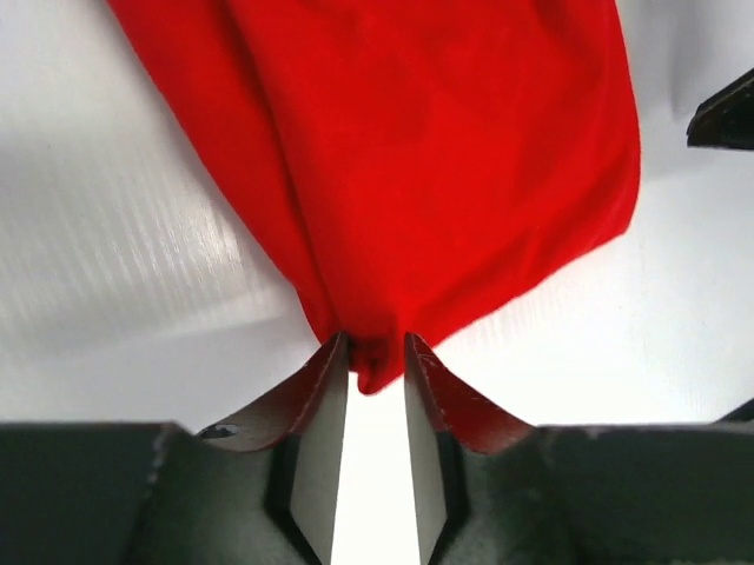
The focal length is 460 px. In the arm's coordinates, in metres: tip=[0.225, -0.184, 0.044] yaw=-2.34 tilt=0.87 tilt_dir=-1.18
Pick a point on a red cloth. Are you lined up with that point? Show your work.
Red cloth: at (420, 155)
Going straight down, the gripper lands at: (350, 341)
Gap right in the image ≈ 0.027 m
Gap up in the image ≈ 0.065 m
Image right, in the arm's axes = (cos(yaw), sin(yaw)) = (cos(-2.34), sin(-2.34)) = (-0.696, -0.718)
Image up, in the arm's axes = (-sin(yaw), cos(yaw)) = (0.718, -0.696)
Move = gap right × image right + gap up × image up = 0.027 × (-0.696, -0.718) + 0.065 × (0.718, -0.696) = (0.028, -0.065) m
Target = tip + move = (0.225, -0.184) + (0.028, -0.065) = (0.253, -0.249) m
Length of the move = √(0.028² + (-0.065)²) = 0.071 m
Lined up (within 0.02 m)? 0.071 ≥ 0.02, so no
